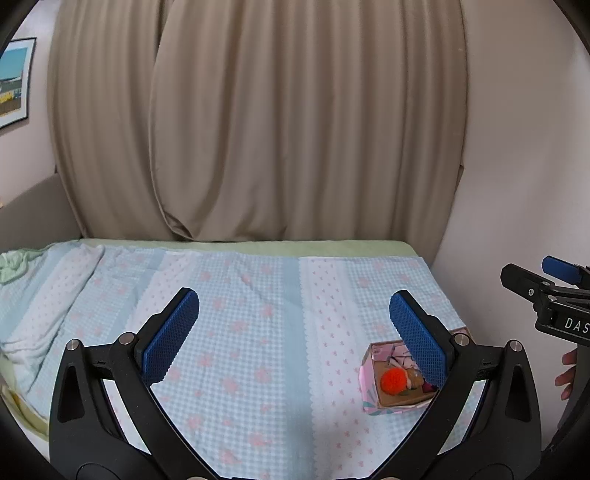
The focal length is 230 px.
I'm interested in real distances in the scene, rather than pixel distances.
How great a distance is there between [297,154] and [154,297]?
0.81 metres

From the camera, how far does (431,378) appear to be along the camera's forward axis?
0.205 feet

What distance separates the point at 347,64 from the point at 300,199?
62.1 cm

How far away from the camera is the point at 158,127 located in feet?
2.46

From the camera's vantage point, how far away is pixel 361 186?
0.98 m

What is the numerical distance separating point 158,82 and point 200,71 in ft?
0.62

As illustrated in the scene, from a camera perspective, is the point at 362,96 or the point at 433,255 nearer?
the point at 362,96

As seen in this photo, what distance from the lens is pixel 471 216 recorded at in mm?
746

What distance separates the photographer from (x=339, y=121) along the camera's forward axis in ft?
2.76

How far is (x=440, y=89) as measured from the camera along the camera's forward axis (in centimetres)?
67.4

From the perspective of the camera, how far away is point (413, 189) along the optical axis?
3.129 feet

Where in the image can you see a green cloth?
(11, 264)

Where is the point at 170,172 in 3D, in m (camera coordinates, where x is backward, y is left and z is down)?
(-0.848, 0.528, -0.235)

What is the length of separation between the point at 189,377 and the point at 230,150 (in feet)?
2.71

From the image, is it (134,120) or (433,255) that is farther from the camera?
(433,255)

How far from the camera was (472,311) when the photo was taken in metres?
0.69

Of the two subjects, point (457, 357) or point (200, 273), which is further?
point (200, 273)

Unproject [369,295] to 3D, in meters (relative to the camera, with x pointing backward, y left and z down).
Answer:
(-0.759, -0.269, 0.240)
